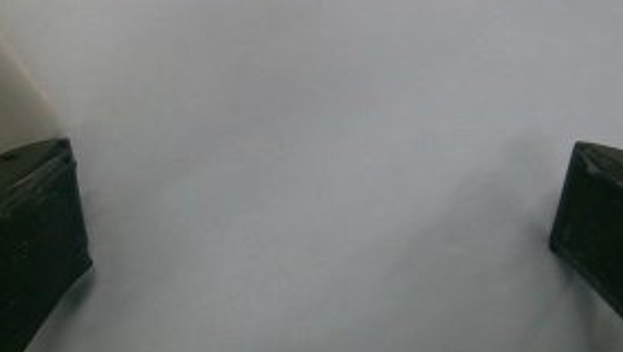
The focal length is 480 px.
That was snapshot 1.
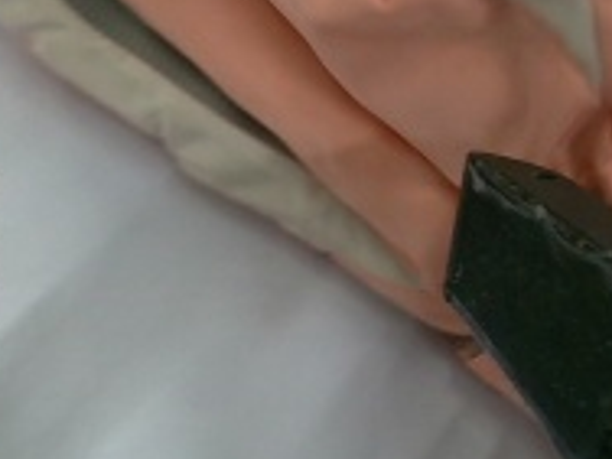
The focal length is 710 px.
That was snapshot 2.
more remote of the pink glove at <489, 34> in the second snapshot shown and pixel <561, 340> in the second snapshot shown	The pink glove at <489, 34> in the second snapshot shown.
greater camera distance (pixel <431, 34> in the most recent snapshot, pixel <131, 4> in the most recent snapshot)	Pixel <131, 4> in the most recent snapshot.
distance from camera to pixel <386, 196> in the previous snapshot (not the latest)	4.0 inches.
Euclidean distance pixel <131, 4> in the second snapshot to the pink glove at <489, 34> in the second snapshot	2.9 inches.
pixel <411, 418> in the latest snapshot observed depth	6.2 inches.
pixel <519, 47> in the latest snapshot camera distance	4.5 inches.
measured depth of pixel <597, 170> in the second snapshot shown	4.2 inches.
